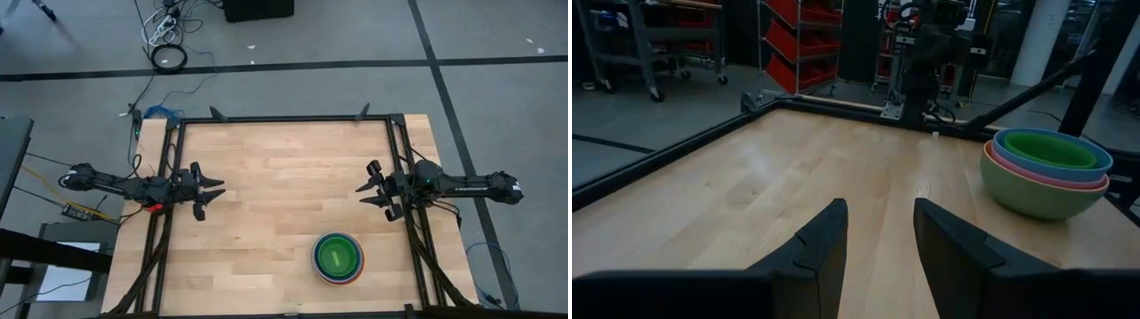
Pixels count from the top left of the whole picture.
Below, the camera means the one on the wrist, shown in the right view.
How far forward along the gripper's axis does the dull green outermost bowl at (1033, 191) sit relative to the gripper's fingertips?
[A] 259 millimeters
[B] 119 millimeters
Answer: [A]
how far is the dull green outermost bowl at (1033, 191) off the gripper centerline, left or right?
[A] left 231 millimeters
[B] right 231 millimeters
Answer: [B]
